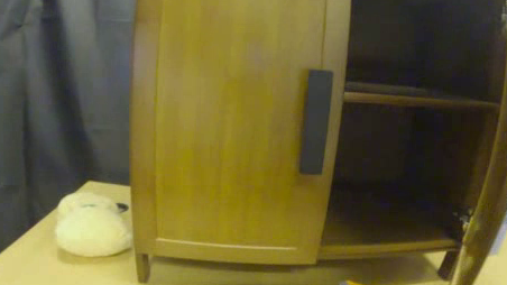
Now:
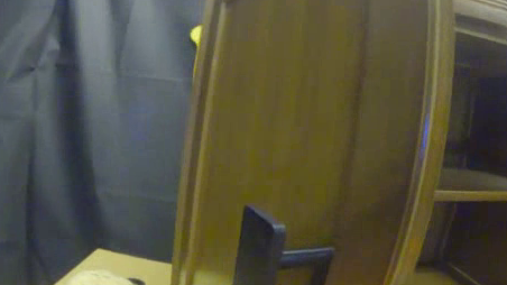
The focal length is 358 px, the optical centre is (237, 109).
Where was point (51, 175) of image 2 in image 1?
[44, 120]
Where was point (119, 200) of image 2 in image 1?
[107, 135]
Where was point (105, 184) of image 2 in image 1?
[94, 123]
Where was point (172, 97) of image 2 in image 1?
hidden
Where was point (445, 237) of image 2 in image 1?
[403, 157]
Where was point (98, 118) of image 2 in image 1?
[82, 64]
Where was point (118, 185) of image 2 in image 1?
[105, 123]
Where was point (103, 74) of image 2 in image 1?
[84, 24]
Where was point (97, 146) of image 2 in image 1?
[83, 89]
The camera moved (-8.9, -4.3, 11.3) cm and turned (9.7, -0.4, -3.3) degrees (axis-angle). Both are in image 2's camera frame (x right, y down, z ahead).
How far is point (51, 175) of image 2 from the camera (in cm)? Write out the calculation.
Match in image 1: (44, 120)
Lens distortion: too large to triangulate
Depth by eye ≈ 106.3 cm
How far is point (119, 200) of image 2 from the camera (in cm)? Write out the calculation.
Match in image 1: (107, 135)
Lens distortion: too large to triangulate
Depth by eye ≈ 109.1 cm
